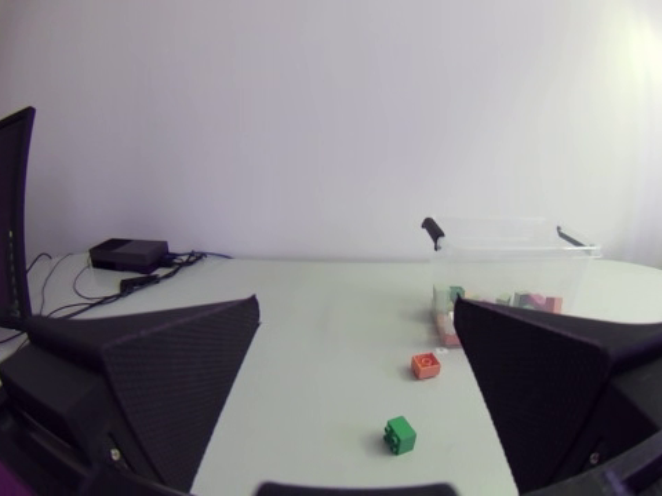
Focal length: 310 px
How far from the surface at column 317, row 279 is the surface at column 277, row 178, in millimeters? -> 274 millimeters
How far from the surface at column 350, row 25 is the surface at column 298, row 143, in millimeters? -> 332 millimeters
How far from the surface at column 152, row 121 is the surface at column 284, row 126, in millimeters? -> 405 millimeters
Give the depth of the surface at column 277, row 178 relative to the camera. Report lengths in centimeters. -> 77.3 centimeters
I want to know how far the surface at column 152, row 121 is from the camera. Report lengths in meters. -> 0.738 meters
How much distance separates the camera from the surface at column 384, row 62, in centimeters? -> 65.2 centimeters
